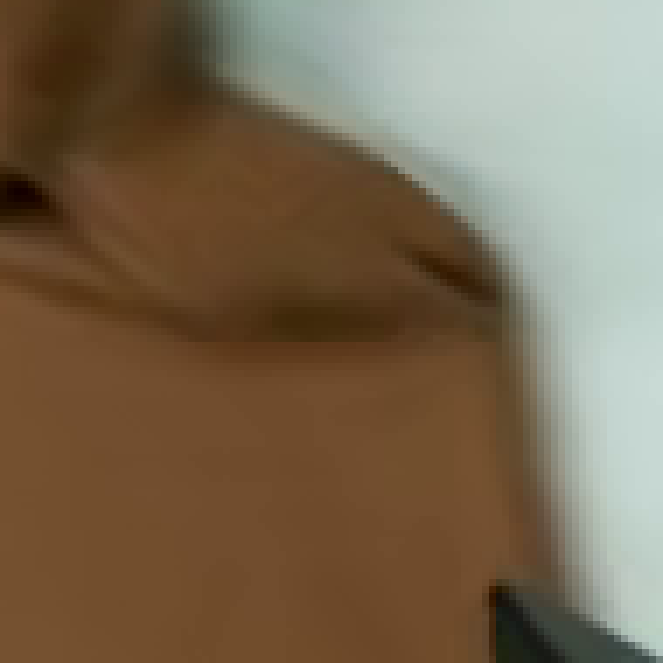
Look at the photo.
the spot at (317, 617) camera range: 13 in.
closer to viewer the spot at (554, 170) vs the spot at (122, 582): The spot at (554, 170).
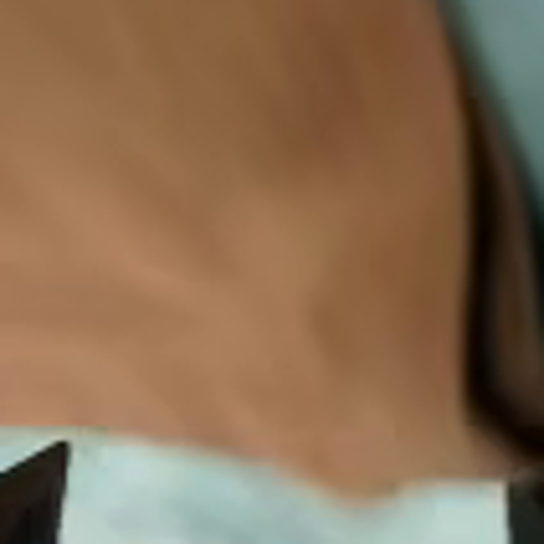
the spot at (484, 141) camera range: 5 in.
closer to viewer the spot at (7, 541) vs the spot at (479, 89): The spot at (479, 89).
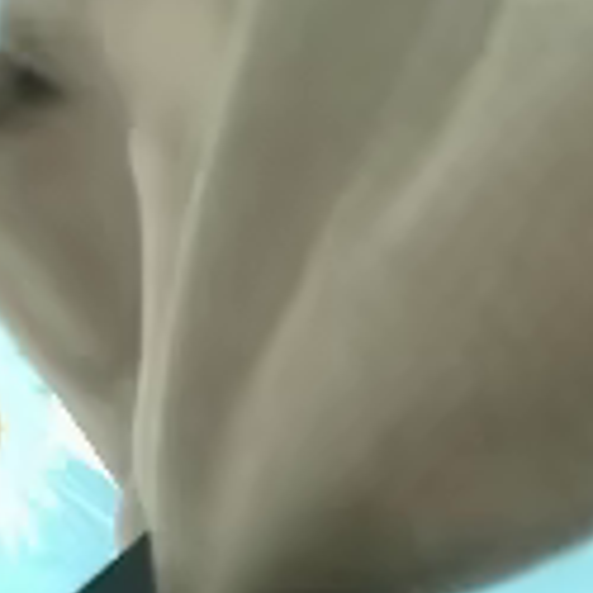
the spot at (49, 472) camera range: 18 in.
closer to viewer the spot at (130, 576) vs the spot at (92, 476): The spot at (130, 576).
